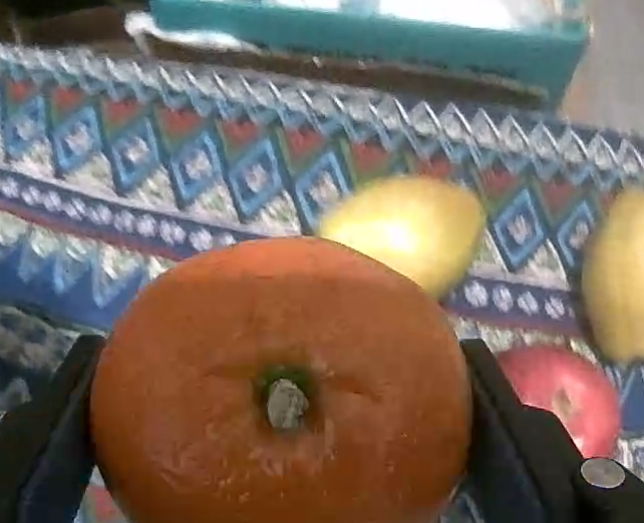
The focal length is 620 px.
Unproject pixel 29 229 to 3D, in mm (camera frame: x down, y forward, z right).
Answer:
(-15, 308, -157)

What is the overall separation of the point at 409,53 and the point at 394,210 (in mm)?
231

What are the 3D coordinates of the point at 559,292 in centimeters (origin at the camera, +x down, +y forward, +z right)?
(1.8, 31.0, 12.5)

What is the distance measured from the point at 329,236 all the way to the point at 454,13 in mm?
276

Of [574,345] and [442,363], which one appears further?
[574,345]

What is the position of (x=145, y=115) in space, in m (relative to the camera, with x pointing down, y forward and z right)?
(-0.082, 0.335, -0.100)

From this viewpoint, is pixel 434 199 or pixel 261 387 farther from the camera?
pixel 434 199

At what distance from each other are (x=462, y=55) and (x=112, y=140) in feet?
0.88

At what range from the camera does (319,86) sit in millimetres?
355

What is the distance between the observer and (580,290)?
0.31 metres

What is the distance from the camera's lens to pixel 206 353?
85 millimetres

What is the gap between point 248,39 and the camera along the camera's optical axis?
1.494 ft

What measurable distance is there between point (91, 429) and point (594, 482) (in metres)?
0.07

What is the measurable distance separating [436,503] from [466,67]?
16.58 inches

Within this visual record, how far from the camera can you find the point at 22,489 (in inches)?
2.74

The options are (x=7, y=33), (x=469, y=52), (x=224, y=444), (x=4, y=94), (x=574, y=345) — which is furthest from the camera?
(x=7, y=33)

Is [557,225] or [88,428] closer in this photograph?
[88,428]

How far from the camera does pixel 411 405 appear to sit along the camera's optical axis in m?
0.09

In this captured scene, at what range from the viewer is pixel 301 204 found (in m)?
0.32

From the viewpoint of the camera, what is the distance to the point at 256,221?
0.32m

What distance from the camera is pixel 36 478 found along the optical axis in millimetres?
73

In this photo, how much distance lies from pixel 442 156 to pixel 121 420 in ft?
0.90

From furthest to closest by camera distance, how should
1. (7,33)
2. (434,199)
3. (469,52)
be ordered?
(7,33) → (469,52) → (434,199)
